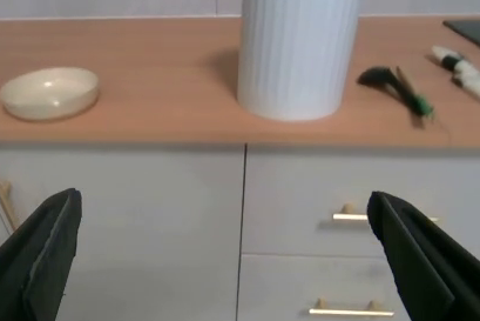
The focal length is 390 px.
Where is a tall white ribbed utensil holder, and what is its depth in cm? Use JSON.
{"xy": [298, 31], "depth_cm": 41.0}
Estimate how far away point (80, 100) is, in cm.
48.9
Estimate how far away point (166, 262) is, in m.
0.645
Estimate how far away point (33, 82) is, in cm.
55.3
